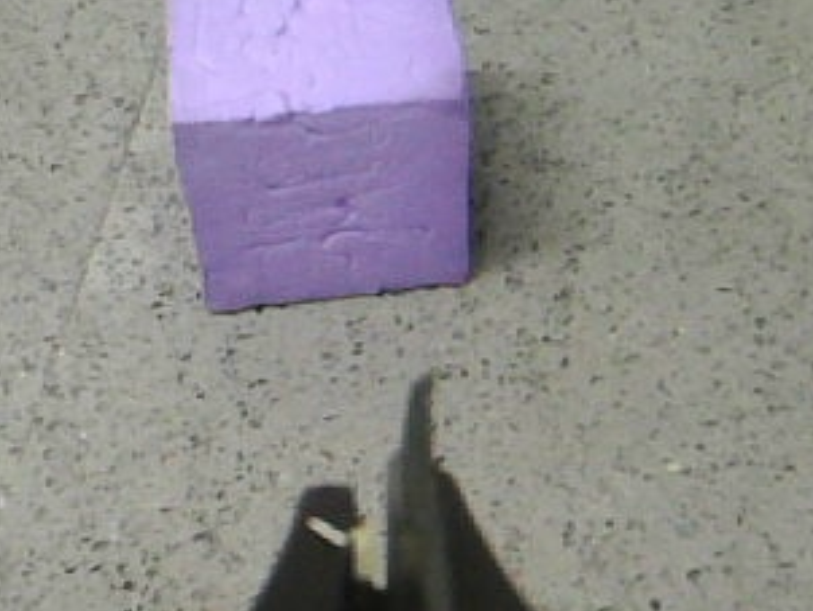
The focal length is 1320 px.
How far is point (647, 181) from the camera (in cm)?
31.3
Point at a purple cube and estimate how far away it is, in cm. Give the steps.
Location: (316, 41)
Endpoints: (172, 123), (467, 95)
Size in the image = sqrt((467 - 172)**2 + (123 - 95)**2) = 296 px
Actual size ~ 5.6 cm
Depth = focal length * actual size / size in the image = 1320 * 5.6 / 296 = 25.0 cm
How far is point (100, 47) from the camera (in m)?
0.355
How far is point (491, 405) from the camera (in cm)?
27.5
